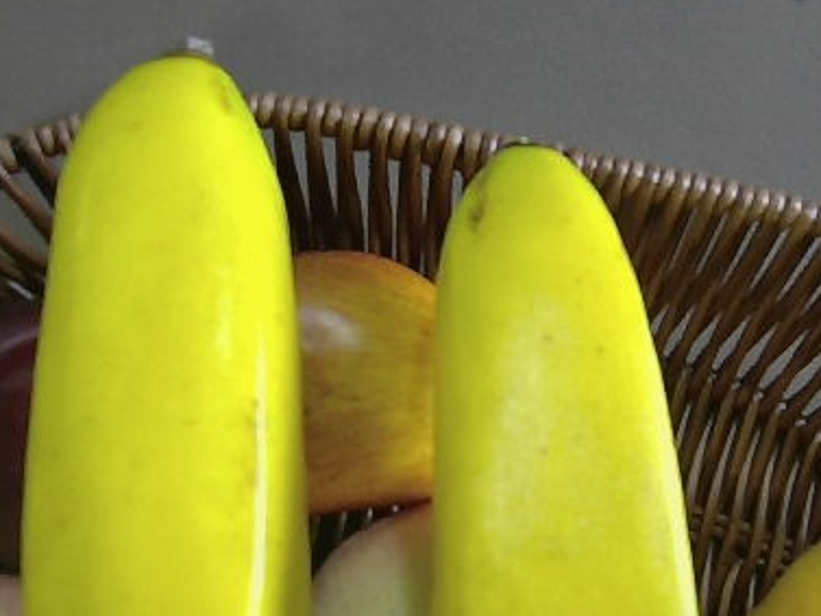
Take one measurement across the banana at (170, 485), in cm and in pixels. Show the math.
Real size ≈ 3.9 cm
Endpoints: (27, 489), (303, 482)
Size in pixels = sqrt((303 - 27)^2 + (489 - 482)^2) = 276 px
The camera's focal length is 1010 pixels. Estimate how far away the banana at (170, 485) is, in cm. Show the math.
Depth = focal length * real size / size in pixels = 1010 * 3.9 / 276 = 14.3 cm
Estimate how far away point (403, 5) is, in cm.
24.4
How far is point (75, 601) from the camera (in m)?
0.138
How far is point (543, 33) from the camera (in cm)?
24.4
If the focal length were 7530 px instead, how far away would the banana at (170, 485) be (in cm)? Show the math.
Depth = focal length * real size / size in pixels = 7530 * 3.9 / 276 = 106.4 cm
